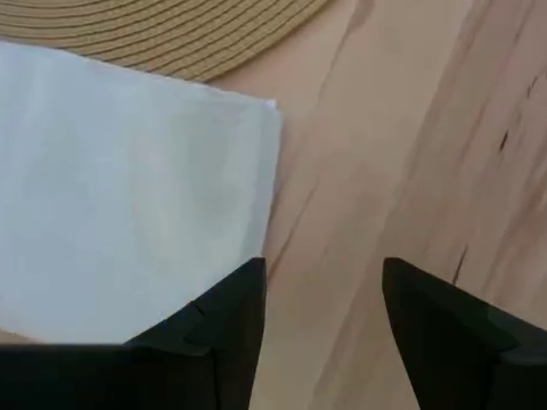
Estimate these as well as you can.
Input: Which of the spot at (84, 297) and the spot at (508, 253) is the camera farther from?
Output: The spot at (84, 297)
Input: Find the distance between the spot at (84, 297) and the spot at (443, 173). (in centimeters)
Output: About 16.7 centimetres
Input: How far away from the viewer does the spot at (443, 173) sit? (in centimeters)
Output: About 15.2 centimetres
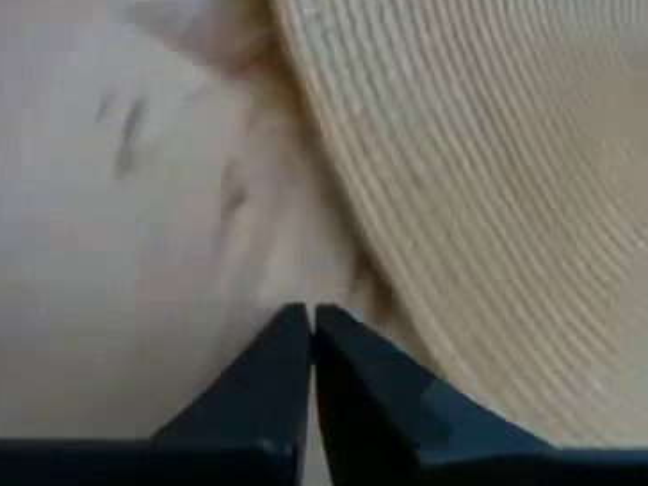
Input: Which of the spot at (189, 186) and the spot at (387, 143) is the camera farther from?
Output: The spot at (387, 143)
Input: Find the distance between the spot at (50, 9) and the spot at (387, 143). (in centimeters)
Output: About 6.9 centimetres
Input: How far away from the viewer does the spot at (421, 271) sit? (in centimeters)
Output: About 12.3 centimetres
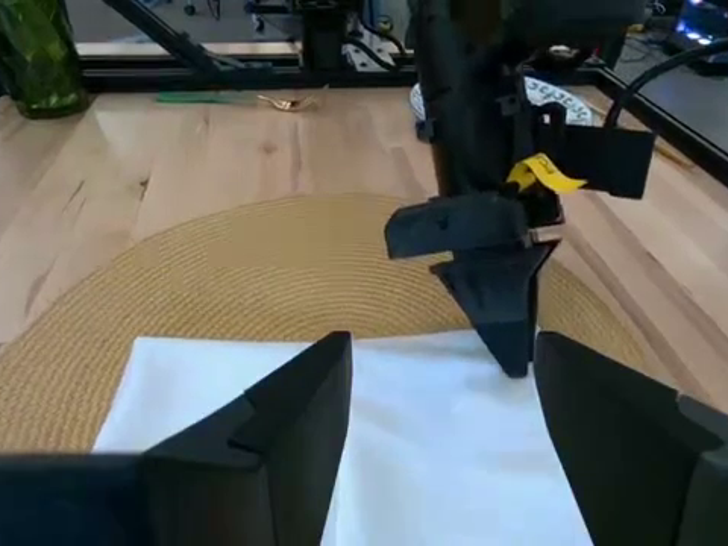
Input: Which of the spot at (185, 272) and the spot at (525, 116) is the camera farther from?
Output: The spot at (185, 272)
Input: Find the distance between the spot at (354, 114) and the spot at (721, 234). (in centimeters)
Output: About 37.5 centimetres
Input: How far away from the viewer does the spot at (332, 270) sit? (in centimeters)
Output: About 34.9 centimetres
